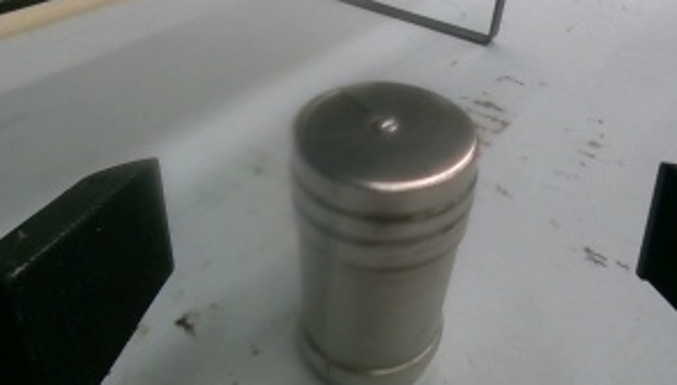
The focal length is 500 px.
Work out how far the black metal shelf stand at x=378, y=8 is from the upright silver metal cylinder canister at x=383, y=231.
28.4 centimetres.

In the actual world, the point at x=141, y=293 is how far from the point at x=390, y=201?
4.6 centimetres.

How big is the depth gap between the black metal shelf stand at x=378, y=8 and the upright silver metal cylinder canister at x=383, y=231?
24.8 centimetres.

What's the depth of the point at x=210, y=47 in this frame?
29.9 centimetres.

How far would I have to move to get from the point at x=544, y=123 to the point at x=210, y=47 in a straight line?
19.6 centimetres.

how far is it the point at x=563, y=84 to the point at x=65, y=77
27.5 centimetres.

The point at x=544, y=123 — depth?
24.8 centimetres.

